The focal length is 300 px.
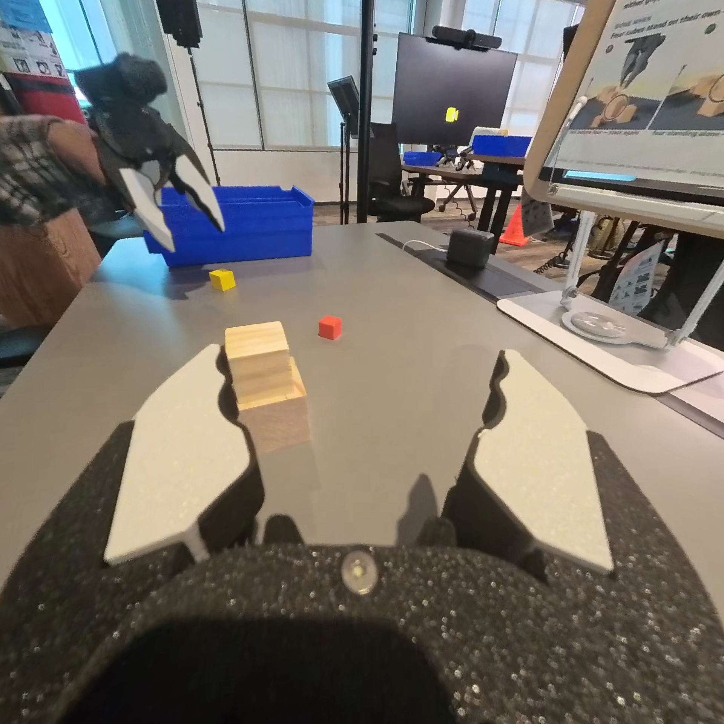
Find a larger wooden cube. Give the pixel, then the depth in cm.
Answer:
[280,419], 22.4 cm

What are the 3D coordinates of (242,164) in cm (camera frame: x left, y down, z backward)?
(173.2, -287.0, -440.8)

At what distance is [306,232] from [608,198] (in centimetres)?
46.4

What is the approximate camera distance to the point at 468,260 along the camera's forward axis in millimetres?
594

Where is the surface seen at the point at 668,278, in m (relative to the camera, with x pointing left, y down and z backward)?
(-0.876, -0.237, -0.868)

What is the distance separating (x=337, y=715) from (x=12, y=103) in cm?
95.0

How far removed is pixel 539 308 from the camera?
454 millimetres

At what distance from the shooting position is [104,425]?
254mm

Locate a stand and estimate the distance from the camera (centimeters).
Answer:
(551, 162), 37.6 centimeters

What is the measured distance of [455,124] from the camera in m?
3.97

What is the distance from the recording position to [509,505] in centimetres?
6.3

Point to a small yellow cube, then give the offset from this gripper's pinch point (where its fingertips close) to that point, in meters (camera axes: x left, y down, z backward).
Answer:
(221, 279), offset (0.213, -0.116, -0.317)

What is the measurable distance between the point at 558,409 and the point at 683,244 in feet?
3.72

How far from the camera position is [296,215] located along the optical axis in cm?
56.3

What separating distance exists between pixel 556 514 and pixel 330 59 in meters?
5.91

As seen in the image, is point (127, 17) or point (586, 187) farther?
point (127, 17)

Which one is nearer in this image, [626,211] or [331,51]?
[626,211]

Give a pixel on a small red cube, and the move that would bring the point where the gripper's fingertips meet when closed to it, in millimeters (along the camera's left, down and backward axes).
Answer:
(330, 327), offset (38, -31, -219)

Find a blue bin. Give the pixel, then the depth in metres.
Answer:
(251, 231), 0.553 metres

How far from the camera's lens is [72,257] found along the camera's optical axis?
701 mm

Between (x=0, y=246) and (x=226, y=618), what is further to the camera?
(x=0, y=246)

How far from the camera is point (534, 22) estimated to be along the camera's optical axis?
4.67 metres

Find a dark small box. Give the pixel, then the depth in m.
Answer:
(469, 247), 0.582 m
